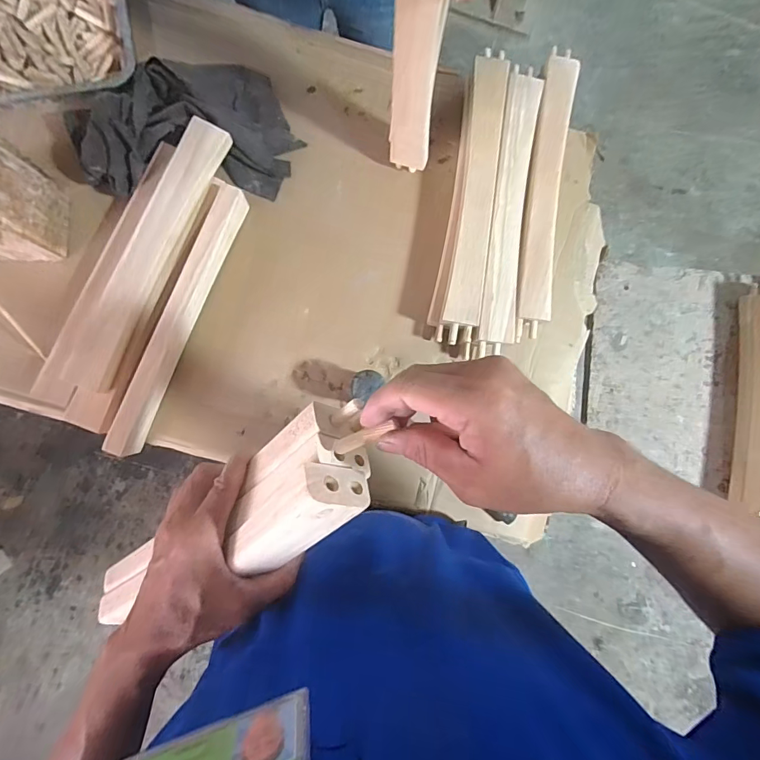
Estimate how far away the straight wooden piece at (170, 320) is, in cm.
56.9
